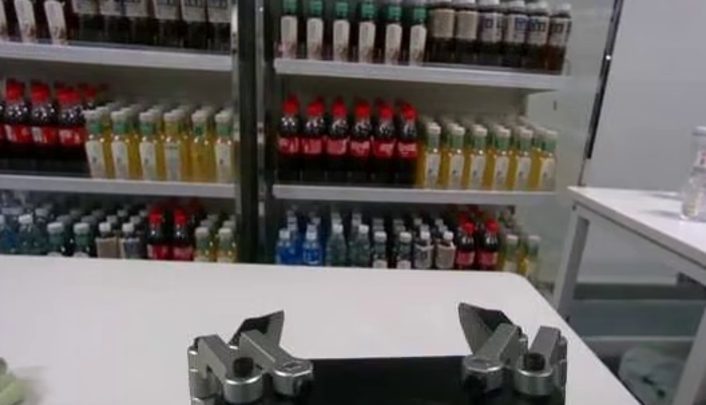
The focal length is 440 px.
Report the depth value at the spot at (x=538, y=114). Reply in plain English. As far as I can tell, the spot at (x=538, y=114) is 1.56 metres from the camera.
What's the length of the vector from the spot at (x=126, y=147) to the spot at (x=459, y=22)? Reply in plain English. The Euclidean distance from the spot at (x=126, y=147) to the spot at (x=459, y=22) measures 1.03 metres.
I need to know: is the spot at (x=562, y=193) over 3 metres from the camera? no
